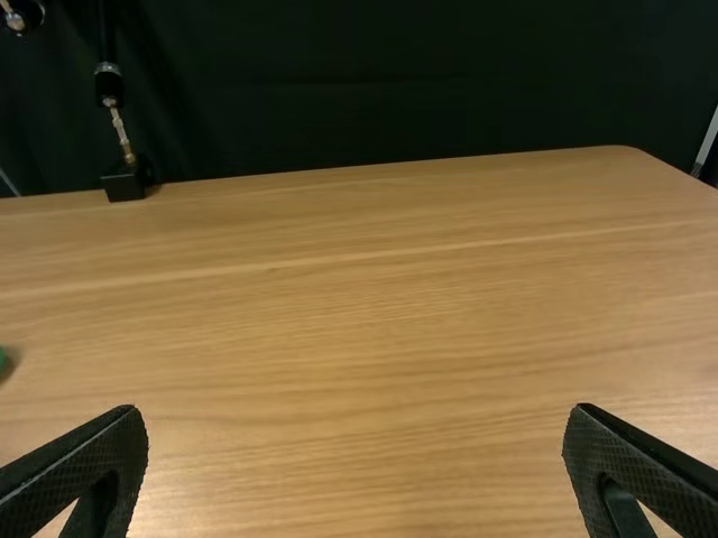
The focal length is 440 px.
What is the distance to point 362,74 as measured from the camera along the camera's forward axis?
64.7 cm

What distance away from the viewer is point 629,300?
1.153 feet

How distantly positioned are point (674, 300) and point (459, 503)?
259 mm

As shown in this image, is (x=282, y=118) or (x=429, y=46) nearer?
(x=429, y=46)

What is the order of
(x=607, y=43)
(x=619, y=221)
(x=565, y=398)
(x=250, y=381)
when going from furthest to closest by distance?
1. (x=607, y=43)
2. (x=619, y=221)
3. (x=250, y=381)
4. (x=565, y=398)

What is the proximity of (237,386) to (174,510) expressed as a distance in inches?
3.37

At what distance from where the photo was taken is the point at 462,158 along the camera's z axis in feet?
2.052

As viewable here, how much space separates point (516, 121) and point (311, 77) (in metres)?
0.335

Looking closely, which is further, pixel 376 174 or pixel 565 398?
pixel 376 174

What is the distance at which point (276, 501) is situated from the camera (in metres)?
0.230

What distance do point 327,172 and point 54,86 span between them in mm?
407

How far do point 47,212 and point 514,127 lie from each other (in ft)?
2.262

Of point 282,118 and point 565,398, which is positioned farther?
point 282,118

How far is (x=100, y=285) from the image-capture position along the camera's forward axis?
1.331 feet

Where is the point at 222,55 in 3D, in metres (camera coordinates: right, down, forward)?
(-0.185, -0.311, 0.621)

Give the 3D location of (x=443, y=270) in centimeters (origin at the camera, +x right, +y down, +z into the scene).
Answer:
(8.4, 0.0, 39.8)

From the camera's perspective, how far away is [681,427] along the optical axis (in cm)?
25.4

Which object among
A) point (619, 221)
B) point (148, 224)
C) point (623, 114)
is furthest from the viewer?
point (623, 114)

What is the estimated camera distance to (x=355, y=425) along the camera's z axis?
0.267 m

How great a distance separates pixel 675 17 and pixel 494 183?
1.332 feet

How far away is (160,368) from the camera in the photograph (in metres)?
0.315

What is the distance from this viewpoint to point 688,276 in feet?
1.233

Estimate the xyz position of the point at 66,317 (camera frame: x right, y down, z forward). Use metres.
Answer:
(-0.243, 0.040, 0.368)
